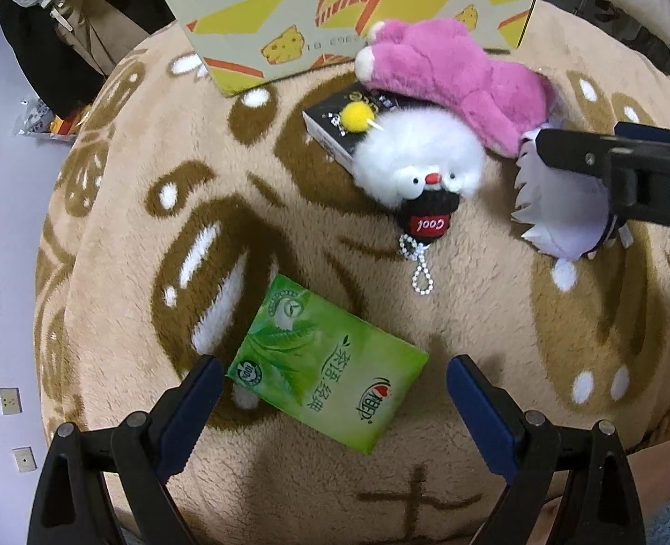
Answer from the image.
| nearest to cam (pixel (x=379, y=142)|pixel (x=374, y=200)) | Pixel (x=379, y=142). |
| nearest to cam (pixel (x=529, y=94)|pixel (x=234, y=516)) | Pixel (x=529, y=94). |
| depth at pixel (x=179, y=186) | 15.6 cm. |
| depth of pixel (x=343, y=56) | 15.6 cm. |
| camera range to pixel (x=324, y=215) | 15.1 cm. |
